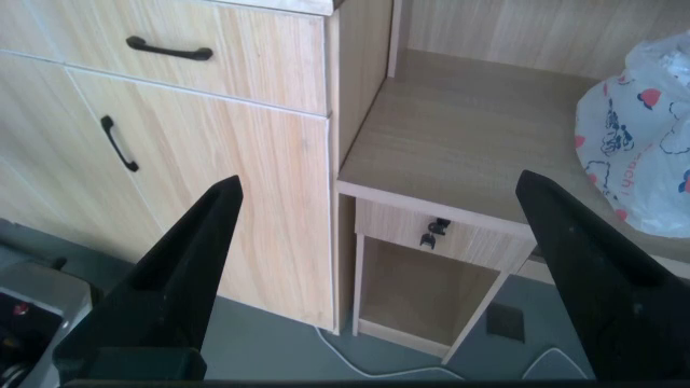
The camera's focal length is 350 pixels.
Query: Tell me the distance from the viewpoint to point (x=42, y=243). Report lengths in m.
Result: 1.305 m
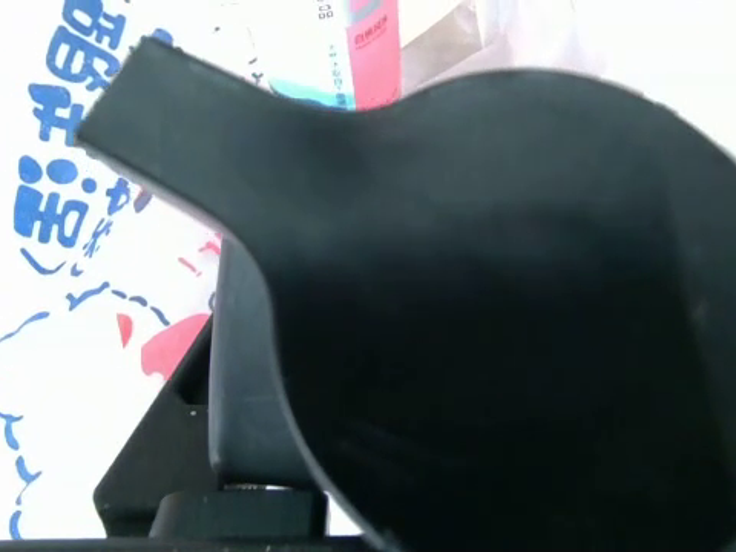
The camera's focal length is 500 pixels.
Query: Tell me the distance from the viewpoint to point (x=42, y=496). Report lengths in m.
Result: 0.181 m
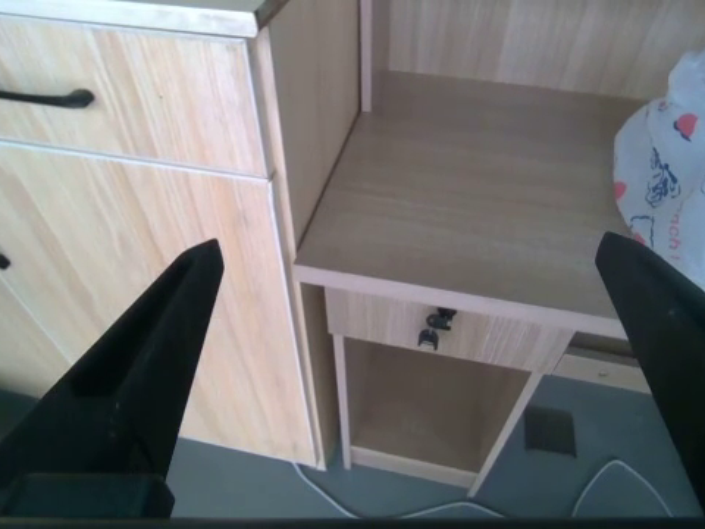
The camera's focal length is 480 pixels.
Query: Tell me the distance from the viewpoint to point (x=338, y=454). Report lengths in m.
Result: 1.037 m
